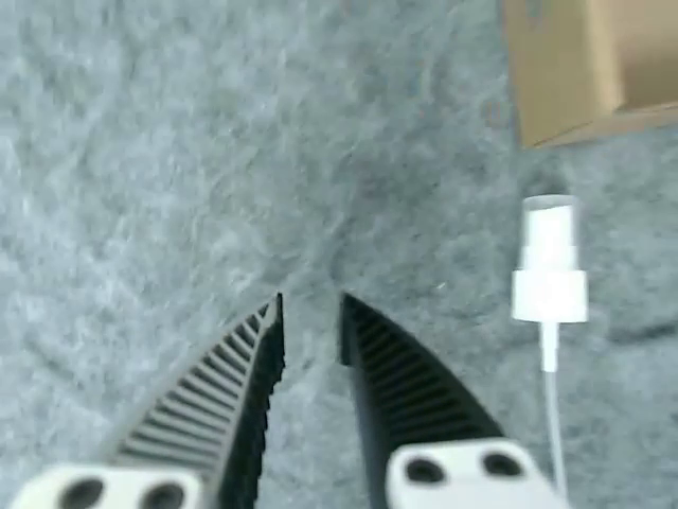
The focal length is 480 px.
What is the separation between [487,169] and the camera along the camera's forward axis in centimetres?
15.7

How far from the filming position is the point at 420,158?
0.157 m

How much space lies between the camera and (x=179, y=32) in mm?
156

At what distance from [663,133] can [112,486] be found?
0.178 meters

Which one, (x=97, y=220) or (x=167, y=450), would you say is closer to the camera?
(x=167, y=450)

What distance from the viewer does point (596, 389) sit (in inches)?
6.38

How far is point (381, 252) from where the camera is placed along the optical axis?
6.32 inches

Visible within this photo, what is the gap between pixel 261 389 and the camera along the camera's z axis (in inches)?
4.02

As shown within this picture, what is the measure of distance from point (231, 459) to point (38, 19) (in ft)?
0.519

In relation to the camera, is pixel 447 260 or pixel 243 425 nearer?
pixel 243 425

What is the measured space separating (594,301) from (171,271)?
0.468ft

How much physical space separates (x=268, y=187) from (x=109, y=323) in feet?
0.235

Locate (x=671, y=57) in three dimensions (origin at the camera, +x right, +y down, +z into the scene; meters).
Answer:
(0.111, -0.067, 0.158)

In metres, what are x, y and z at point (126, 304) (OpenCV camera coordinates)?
(-0.072, 0.016, 0.163)

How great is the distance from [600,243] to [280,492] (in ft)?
0.453

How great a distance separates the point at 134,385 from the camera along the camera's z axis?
16.5cm

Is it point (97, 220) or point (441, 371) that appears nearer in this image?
point (441, 371)

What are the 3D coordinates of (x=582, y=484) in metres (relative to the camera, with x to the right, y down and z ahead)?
(0.084, 0.078, 0.165)

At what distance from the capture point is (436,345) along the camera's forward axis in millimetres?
163

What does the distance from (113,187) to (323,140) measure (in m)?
0.072

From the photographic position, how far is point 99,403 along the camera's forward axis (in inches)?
6.54
